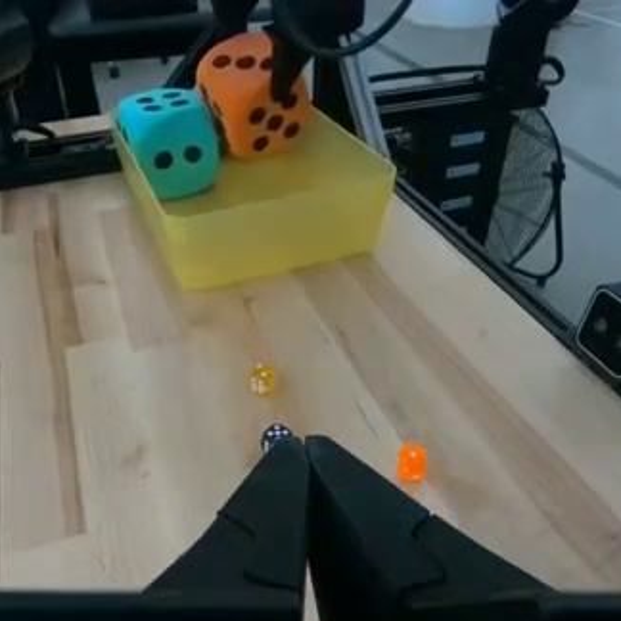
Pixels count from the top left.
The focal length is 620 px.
[request] The teal die near 171,140 — how wide is it in reality?
[reply] 3.2 inches
[request] Work out which of the teal die near 171,140 and the yellow bin is closer to the camera.
[reply] the yellow bin
[request] What depth would a depth sensor at the camera report for the orange-red die near 257,96?
[reply] 21.2 inches
